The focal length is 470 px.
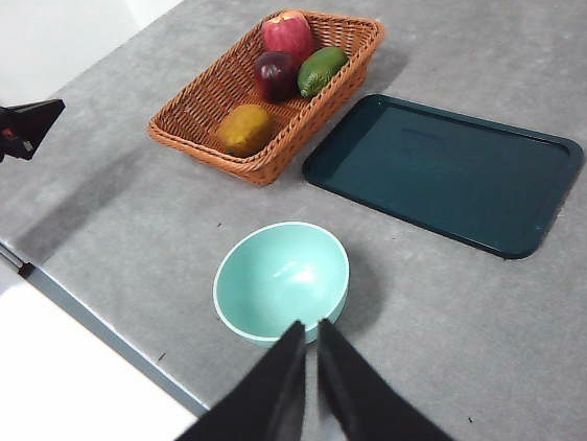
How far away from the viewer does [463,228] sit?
17.64 inches

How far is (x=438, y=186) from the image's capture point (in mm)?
489

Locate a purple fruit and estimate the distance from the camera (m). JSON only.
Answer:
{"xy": [275, 75], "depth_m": 0.598}

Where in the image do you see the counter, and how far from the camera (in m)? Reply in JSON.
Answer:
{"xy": [469, 318], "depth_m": 0.395}

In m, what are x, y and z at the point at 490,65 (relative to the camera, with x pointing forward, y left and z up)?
(0.598, -0.252, 0.198)

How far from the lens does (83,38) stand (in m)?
1.428

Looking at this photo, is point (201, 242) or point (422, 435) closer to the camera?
point (422, 435)

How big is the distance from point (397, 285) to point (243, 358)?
0.154 metres

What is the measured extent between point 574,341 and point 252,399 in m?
0.365

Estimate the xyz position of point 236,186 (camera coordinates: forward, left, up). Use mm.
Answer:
(567, 68, 41)

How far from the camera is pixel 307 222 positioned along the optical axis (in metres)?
0.507

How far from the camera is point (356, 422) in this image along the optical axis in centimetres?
7.5

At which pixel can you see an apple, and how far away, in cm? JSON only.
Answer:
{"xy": [286, 33], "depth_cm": 62.6}

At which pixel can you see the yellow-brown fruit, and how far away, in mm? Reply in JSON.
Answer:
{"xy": [244, 128], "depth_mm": 550}

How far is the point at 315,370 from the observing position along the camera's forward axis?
40.0 centimetres

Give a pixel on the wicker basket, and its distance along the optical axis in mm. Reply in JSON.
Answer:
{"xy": [191, 119], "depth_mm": 620}

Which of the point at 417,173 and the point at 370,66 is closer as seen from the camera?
the point at 417,173

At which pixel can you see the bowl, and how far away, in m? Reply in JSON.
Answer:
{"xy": [281, 280], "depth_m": 0.455}

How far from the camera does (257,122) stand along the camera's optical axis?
0.554 m

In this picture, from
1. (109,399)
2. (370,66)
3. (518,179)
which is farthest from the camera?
(370,66)

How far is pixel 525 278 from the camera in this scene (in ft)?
1.331

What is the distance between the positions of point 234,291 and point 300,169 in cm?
18.7

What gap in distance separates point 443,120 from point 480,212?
0.478 feet
